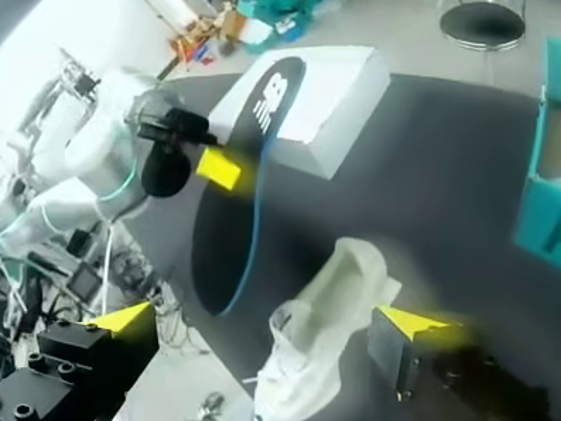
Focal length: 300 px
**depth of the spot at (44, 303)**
approximately 275.8 cm

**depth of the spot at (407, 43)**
approximately 179.2 cm

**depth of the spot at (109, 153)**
approximately 39.3 cm

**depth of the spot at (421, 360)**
approximately 6.6 cm

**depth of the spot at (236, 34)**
approximately 300.3 cm

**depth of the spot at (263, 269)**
approximately 54.2 cm

